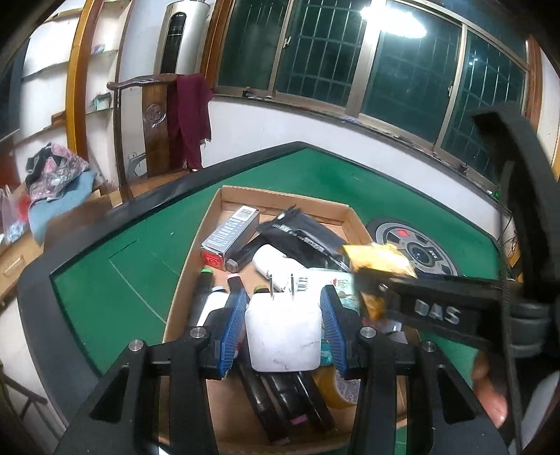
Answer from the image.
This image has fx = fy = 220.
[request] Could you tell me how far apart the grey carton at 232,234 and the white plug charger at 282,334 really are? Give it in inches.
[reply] 5.0 in
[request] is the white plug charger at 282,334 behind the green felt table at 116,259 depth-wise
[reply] no
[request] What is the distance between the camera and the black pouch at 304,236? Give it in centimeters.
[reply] 22.1 cm
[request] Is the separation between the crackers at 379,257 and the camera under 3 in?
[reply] no
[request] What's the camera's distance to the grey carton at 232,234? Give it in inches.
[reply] 8.5 in
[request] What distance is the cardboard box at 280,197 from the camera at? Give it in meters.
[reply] 0.293 m
